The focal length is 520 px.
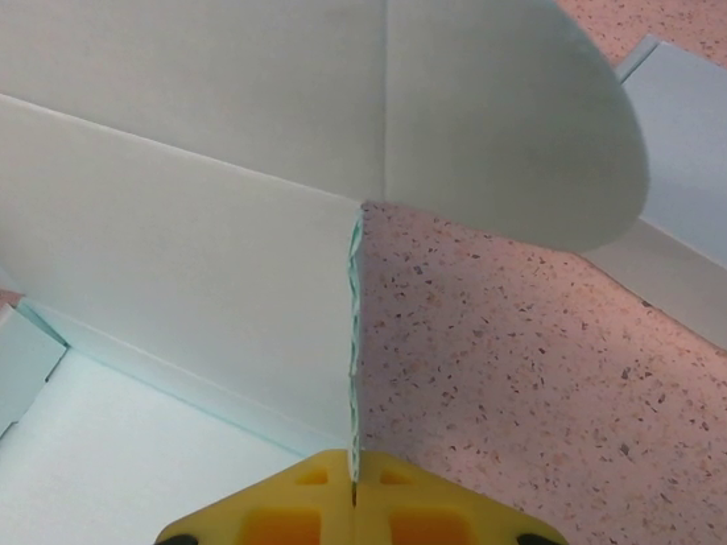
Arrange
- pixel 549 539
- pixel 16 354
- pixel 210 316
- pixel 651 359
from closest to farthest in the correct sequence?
pixel 549 539 < pixel 210 316 < pixel 16 354 < pixel 651 359

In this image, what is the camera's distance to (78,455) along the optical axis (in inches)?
7.81

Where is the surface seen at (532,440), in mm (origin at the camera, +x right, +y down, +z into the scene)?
(67, 66, 204)

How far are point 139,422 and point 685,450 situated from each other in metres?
0.22

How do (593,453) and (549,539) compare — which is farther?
(593,453)

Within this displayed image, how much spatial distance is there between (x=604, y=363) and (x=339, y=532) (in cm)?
18.9

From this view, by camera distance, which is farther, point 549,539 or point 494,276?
point 494,276

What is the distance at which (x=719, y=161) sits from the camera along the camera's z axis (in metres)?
0.22

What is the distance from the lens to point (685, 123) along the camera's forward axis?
0.750 feet

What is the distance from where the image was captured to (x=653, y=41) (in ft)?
0.84

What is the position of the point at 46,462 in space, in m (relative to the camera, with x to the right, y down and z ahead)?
(-0.126, 0.075, 0.197)

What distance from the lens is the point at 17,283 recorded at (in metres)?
0.18

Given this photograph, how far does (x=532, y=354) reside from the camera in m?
0.22

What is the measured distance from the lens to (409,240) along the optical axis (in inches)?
9.86

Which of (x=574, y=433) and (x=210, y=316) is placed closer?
(x=210, y=316)

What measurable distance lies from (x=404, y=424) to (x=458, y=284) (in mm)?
69

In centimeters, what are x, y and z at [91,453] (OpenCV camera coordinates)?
(-10.8, 7.2, 19.9)

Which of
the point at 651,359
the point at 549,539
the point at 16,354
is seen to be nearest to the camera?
the point at 549,539

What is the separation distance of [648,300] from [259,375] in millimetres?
177

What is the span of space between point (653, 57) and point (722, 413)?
164mm

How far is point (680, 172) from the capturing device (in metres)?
0.22

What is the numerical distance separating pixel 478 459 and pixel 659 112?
170 millimetres

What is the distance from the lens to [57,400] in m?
0.21
